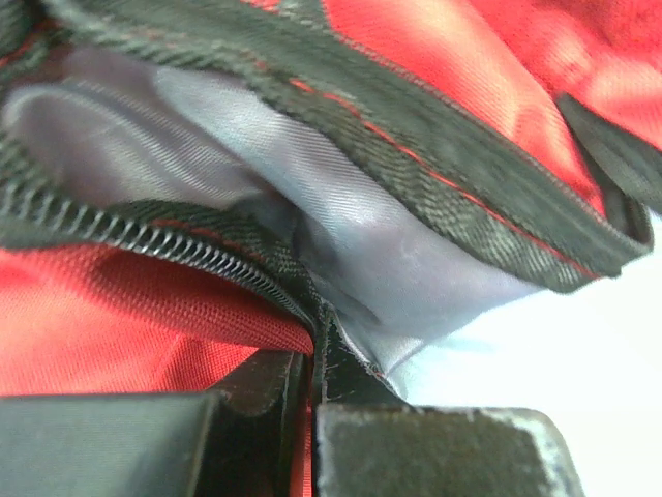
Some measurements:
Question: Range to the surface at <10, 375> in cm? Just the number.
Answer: 12.3

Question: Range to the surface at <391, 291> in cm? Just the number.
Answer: 11.5

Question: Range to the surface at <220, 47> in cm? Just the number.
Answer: 9.4

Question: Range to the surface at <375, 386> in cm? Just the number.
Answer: 7.9

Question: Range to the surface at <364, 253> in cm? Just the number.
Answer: 10.9

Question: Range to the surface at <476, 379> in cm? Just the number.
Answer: 15.0

